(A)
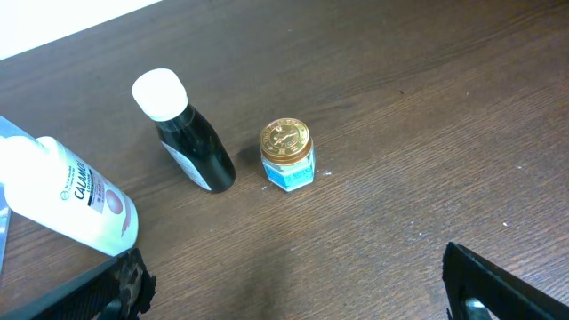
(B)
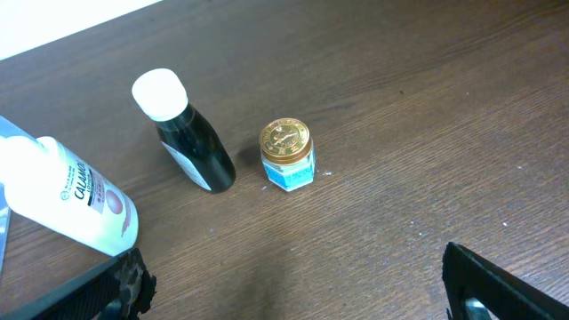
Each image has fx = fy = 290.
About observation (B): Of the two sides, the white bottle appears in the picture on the left.
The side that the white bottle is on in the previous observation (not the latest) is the left.
